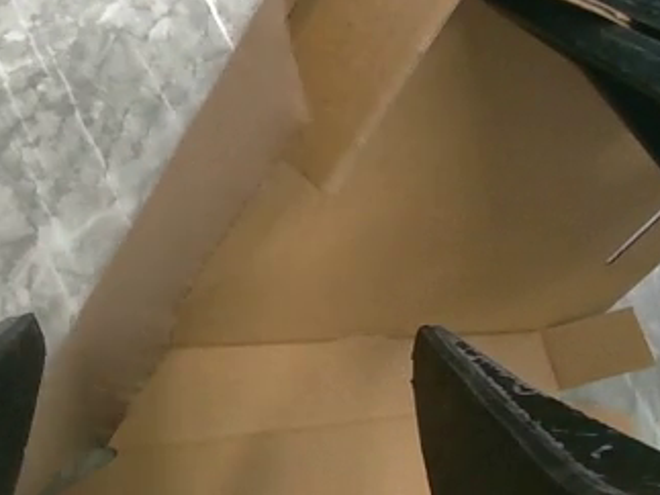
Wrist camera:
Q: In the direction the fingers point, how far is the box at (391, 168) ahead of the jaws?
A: 6.2 cm
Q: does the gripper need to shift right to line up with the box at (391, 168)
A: yes
